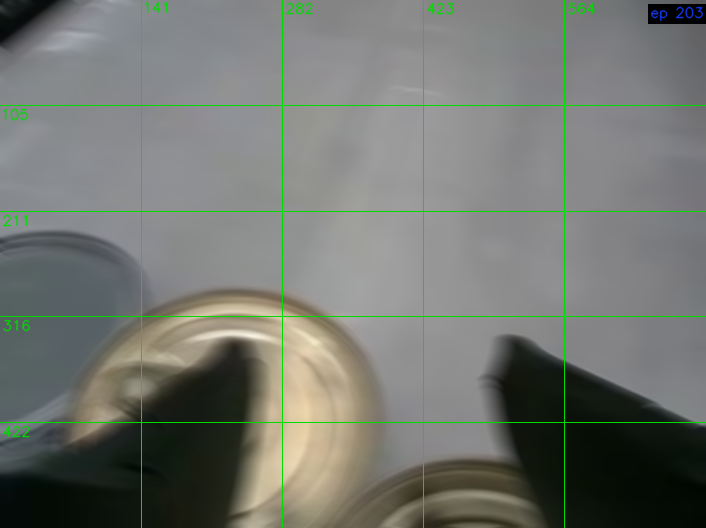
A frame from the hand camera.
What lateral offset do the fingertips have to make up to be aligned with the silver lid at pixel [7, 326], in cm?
left 11.9 centimetres
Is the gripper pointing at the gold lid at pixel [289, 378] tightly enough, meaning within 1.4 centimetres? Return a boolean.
false
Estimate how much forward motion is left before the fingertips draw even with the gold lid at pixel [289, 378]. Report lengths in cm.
4.3 centimetres
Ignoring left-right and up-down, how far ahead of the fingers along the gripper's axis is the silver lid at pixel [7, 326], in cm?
6.8 centimetres
